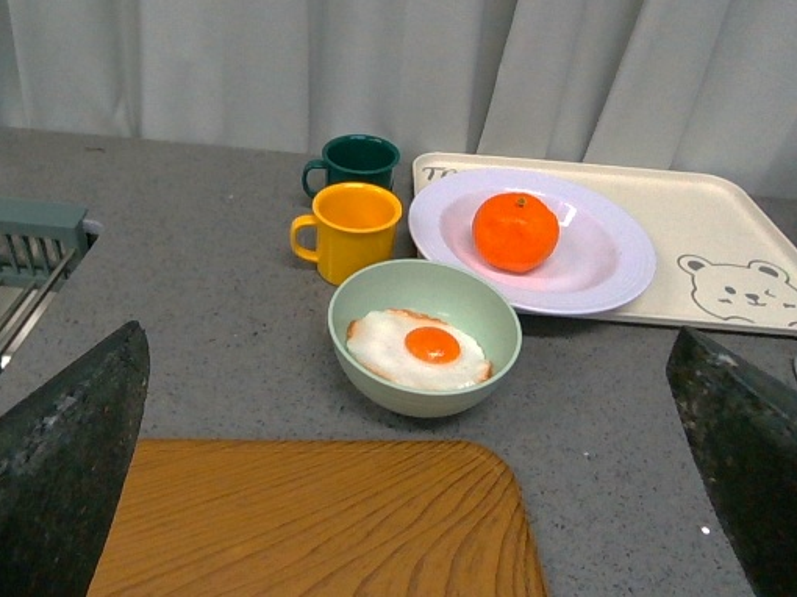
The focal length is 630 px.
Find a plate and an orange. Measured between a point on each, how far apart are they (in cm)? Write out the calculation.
Plate: at (602, 264), depth ~ 58.9 cm
Orange: at (514, 230), depth ~ 55.0 cm
Difference in the image plane ~ 10.0 cm
Depth difference = 58.9 - 55.0 = 3.9 cm
Straight-line distance = sqrt(difference in the image plane**2 + depth difference**2) = sqrt(10.0**2 + 3.9**2) = 10.7 cm
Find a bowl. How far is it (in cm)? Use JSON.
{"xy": [443, 291], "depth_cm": 49.1}
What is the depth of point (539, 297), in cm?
53.4
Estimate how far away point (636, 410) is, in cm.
45.4
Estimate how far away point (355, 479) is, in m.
0.38
